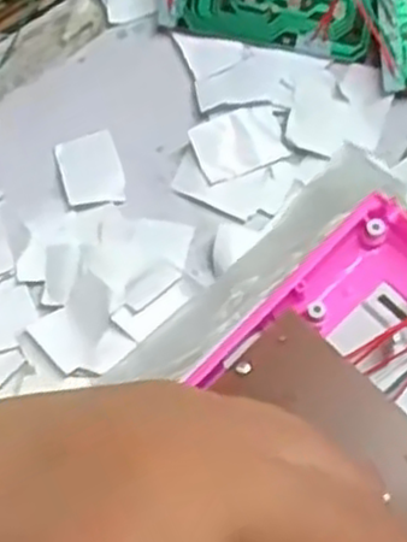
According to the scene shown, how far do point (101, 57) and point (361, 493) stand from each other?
210mm

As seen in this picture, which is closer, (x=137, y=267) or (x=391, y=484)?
(x=391, y=484)

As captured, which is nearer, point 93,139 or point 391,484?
point 391,484

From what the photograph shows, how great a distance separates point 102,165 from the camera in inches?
12.26

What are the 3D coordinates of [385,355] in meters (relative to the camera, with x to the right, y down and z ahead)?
(0.050, 0.023, 0.238)

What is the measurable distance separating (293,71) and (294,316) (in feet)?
0.366

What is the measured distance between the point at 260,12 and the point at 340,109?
4.4 cm

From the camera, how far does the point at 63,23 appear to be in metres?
0.336

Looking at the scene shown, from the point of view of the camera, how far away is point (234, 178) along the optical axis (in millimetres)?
305

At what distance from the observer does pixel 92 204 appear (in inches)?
11.98

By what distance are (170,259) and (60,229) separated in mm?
38

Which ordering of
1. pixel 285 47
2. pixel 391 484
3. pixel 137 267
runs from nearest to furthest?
1. pixel 391 484
2. pixel 137 267
3. pixel 285 47

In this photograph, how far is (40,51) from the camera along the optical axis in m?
0.334

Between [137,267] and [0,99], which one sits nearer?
[137,267]

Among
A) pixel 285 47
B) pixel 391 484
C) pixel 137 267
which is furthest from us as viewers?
pixel 285 47

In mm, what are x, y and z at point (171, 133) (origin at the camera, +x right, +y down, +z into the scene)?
(-11, -47, 316)

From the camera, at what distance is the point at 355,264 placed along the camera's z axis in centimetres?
24.9

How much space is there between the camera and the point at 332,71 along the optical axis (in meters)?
0.319

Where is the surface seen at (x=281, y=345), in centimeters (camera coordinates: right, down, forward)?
(2.1, 2.0, 24.1)

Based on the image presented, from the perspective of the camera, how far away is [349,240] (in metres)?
0.251

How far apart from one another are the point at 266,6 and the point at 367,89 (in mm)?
46

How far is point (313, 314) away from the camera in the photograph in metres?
0.241

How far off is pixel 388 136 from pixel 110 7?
110 millimetres
